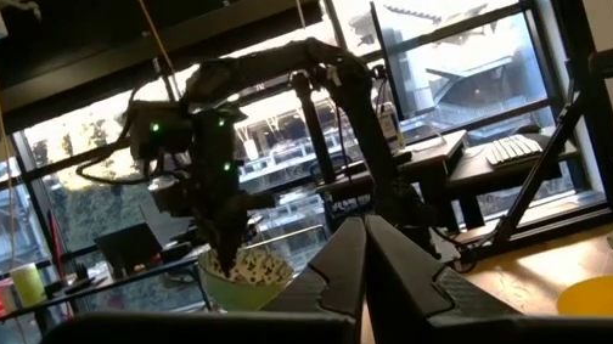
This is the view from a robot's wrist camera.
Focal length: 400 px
[request] Depth estimate for the spot at pixel (532,248), please. Report lengths in centimeters.
[reply] 67
[request] If I drew a straight line from the spot at pixel (428,12) to the spot at pixel (110,209), how long would it be? Report lengths in centimeters.
[reply] 325
[request] distance camera the spot at pixel (110,209)
Report lengths in centimeters.
[reply] 355
[request] Report the depth value at the spot at pixel (607,24). Report lengths in centimeters.
[reply] 228
[request] How much distance separates the camera from the spot at pixel (341,68)? Report lengths in centimeters.
[reply] 69
[request] Compared to the spot at pixel (226,204), how much farther from the lens is the spot at pixel (428,12)? Report lengths in centimeters.
[reply] 272
[request] How far is the spot at pixel (142,61) from where the picture was taken? Report lengths in centimeters.
[reply] 330
[request] How far would I have to move to get from the spot at pixel (142,61) to the spot at pixel (226,204) in a straight line? Report lengths in centimeters.
[reply] 318
